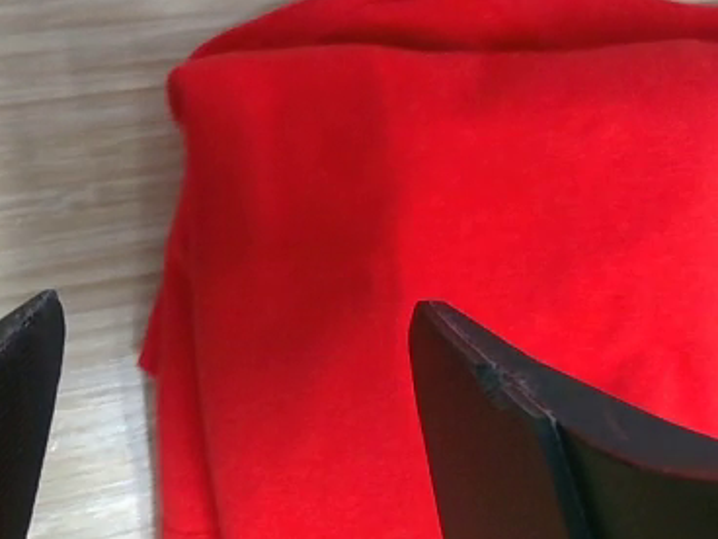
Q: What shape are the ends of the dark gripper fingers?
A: They taper to narrow, slightly rounded tips.
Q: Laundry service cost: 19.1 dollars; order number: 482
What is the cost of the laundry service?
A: 19.1 dollars
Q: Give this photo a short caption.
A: Gripper above red cloth on wood-grain surface
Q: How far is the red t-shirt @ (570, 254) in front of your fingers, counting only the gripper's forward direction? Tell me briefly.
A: About 2.1 cm.
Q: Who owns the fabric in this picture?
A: Can't tell from the photo.
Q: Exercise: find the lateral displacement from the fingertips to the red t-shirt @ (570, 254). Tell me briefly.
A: Maybe 7.3 cm right.
